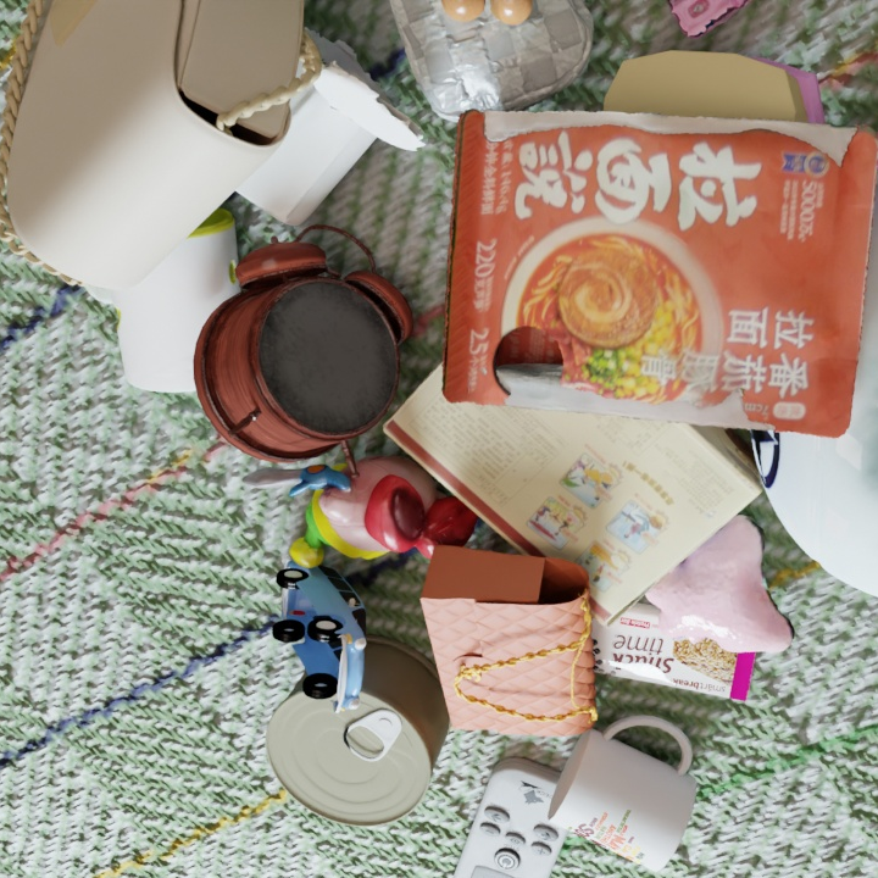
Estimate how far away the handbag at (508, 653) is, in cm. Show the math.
Endpoints: (508, 554), (508, 735)
Actual span ≈ 12.6 cm
Span in the image = 735 − 554 = 181 px
Focal length ≈ 1120 px
Depth = focal length × actual span / span in the image = 1120 × 12.6 / 181 = 78.0 cm
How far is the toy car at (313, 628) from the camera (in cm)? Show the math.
Endpoints: (319, 567), (319, 699)
Actual span ≈ 9.4 cm
Span in the image = 699 − 567 = 132 px
Depth = focal length × actual span / span in the image = 1120 × 9.4 / 132 = 79.8 cm
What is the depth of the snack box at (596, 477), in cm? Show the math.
Endpoints: (437, 365), (676, 566)
Actual span ≈ 20.8 cm
Span in the image = √((676 − 437)² + (566 − 365)²) = 312 px
Depth = focal length × actual span / span in the image = 1120 × 20.8 / 312 = 74.7 cm
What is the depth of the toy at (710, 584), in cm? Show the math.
Endpoints: (646, 593), (792, 639)
Actual span ≈ 10.6 cm
Span in the image = √((792 − 646)² + (639 − 593)²) = 153 px
Depth = focal length × actual span / span in the image = 1120 × 10.6 / 153 = 77.6 cm
